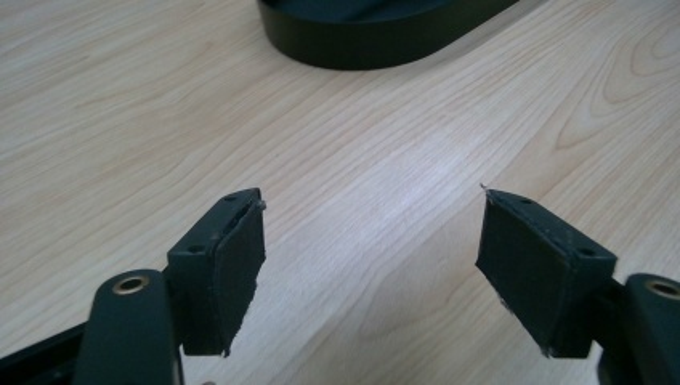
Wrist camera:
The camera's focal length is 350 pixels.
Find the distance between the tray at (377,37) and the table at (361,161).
Just about 0.078 meters.
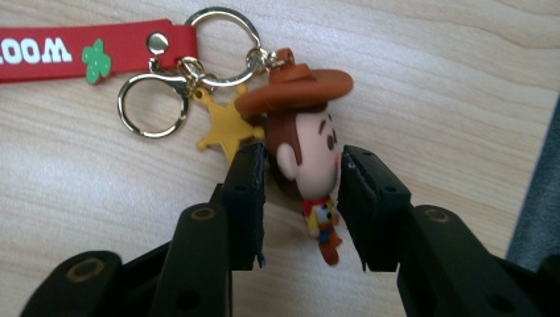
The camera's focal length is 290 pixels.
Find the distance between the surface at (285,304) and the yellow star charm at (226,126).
Just about 0.079 meters.
